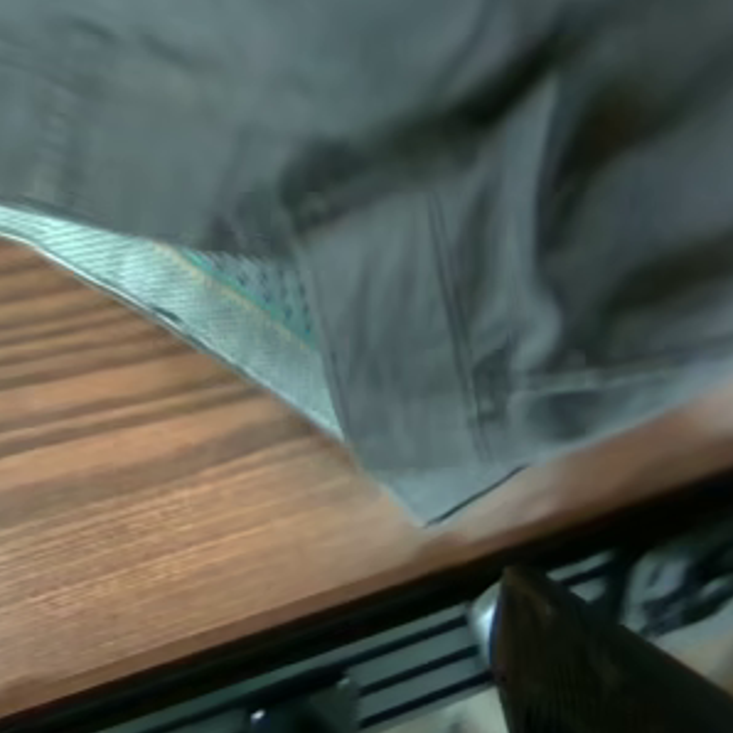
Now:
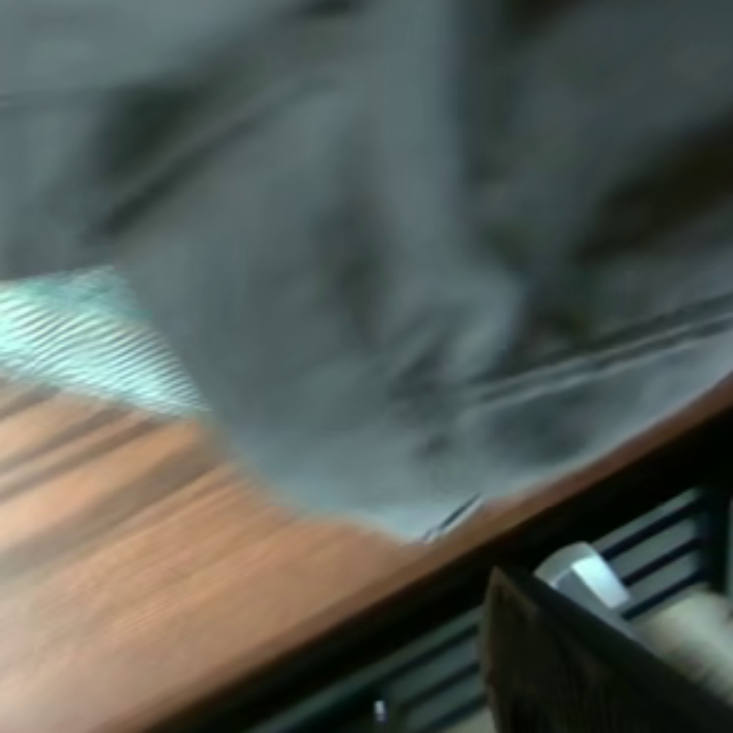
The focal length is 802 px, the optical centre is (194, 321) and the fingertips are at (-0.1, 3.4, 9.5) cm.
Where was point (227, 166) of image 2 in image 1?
[382, 206]
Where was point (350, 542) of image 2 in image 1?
[349, 538]
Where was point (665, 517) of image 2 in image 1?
[582, 573]
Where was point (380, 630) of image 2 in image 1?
[352, 622]
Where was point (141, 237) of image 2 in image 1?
[317, 239]
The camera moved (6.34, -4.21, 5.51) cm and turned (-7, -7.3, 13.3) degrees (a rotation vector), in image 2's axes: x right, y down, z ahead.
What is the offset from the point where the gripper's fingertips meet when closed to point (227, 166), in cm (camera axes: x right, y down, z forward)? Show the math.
Same point in image 1: (382, 206)
Lens distortion: small
Corrected for the turn = (382, 206) rotated by (7, 7.3, -13.3) degrees = (454, 42)
Disparity in x = 454 - 227 = 227 px
Pixels from centre = 454 - 194 = 260 px
Depth = (focal length * move right - pixels from centre * move ahead) / disparity = (802 * 6.34 - 260 * 5.51) / 227 = (5084.68 - 1432.6) / 227 = 3652.08 / 227 = 16.1 cm
Right of the camera = (x - centre x) * depth / focal length = (227 - 194) * 16.1 / 802 = 0.7 cm
Down from the camera = (y - centre y) * depth / focal length = (166 - 321) * 16.1 / 802 = -3.1 cm
Offset = (right, down, depth) - fingertips = (0.7, -3.1, 16.1) - (-0.1, 3.4, 9.5) = (0.8, -6.5, 6.6) cm
If I closed now, would that point be between the fingertips? no
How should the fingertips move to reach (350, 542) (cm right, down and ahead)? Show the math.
Same point in image 1: (349, 538)
Lens distortion: small
Corrected for the turn = (349, 538) rotated by (7, 7.3, -13.3) degrees = (488, 389)
Disparity in y = 389 - 542 = -153 px
Pixels from centre = 389 - 321 = 68 px
Depth = (focal length * move down - pixels from centre * move ahead) / disparity = (802 * (-4.21) - 68 * 5.51) / (-153) = (-3376.42 - 374.68) / (-153) = -3751.1 / (-153) = 24.5 cm
Right of the camera = (x - centre x) * depth / focal length = (350 - 194) * 24.5 / 802 = 4.8 cm
Down from the camera = (y - centre y) * depth / focal length = (542 - 321) * 24.5 / 802 = 6.8 cm
Offset = (right, down, depth) - fingertips = (4.8, 6.8, 24.5) - (-0.1, 3.4, 9.5) = (4.9, 3.4, 15.0) cm
If I closed now, would that point be between the fingertips? no
